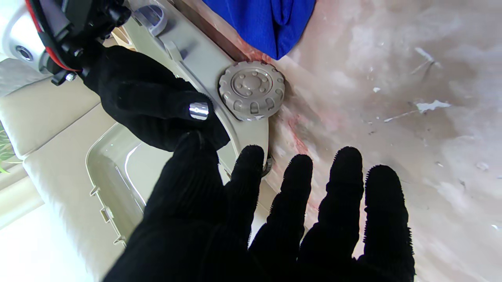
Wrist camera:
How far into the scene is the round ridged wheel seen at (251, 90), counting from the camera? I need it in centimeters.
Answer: The round ridged wheel seen at (251, 90) lies at roughly 17.9 cm from the camera.
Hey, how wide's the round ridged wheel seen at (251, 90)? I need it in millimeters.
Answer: The real width of the round ridged wheel seen at (251, 90) is roughly 56 mm.
